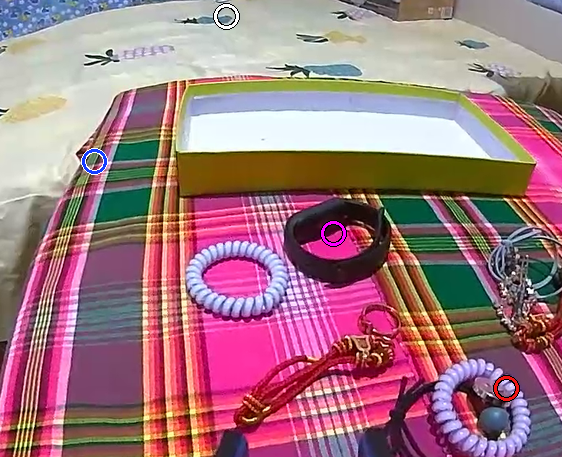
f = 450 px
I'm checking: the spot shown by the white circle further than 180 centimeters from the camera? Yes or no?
No
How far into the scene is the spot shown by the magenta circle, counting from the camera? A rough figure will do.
28 centimeters
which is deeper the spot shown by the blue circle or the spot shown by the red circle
The spot shown by the blue circle
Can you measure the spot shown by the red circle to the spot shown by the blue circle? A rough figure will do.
33 centimeters
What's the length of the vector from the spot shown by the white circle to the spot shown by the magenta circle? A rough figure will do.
117 centimeters
